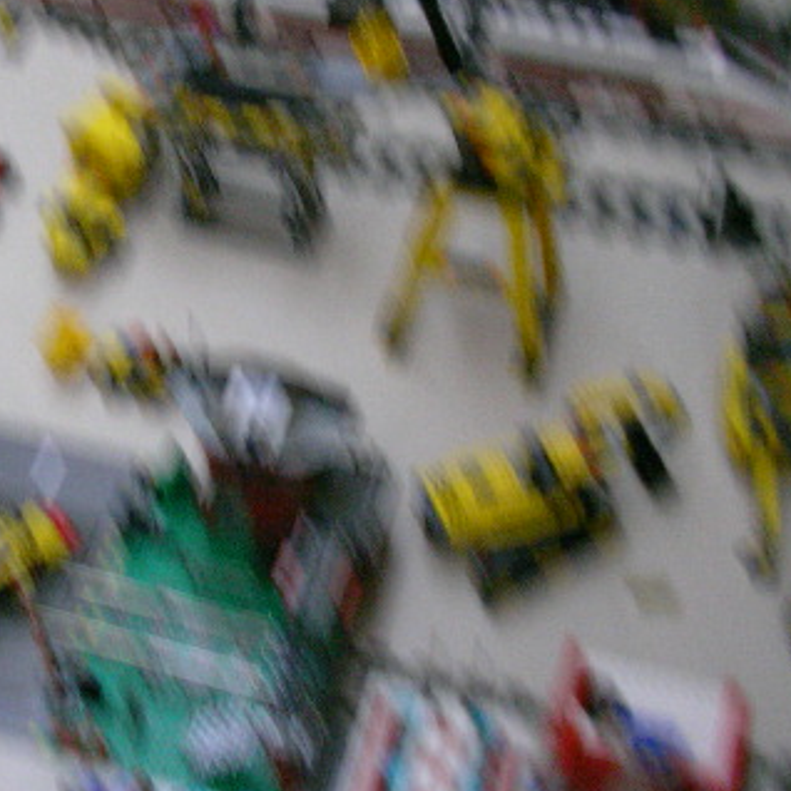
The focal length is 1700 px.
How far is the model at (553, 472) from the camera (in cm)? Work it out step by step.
Opposite edges: (437, 549), (683, 403)
Actual size: about 21.6 cm
Size in the image = sqrt((683 - 437)^2 + (549 - 403)^2) = 286 px
Distance = focal length * actual size / size in the image = 1700 * 21.6 / 286 = 128.4 cm
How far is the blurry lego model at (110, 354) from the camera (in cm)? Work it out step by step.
Opposite edges: (40, 335), (175, 375)
Actual size: about 11.6 cm
Size in the image = sqrt((175 - 40)^2 + (375 - 335)^2) = 141 px
Distance = focal length * actual size / size in the image = 1700 * 11.6 / 141 = 139.9 cm
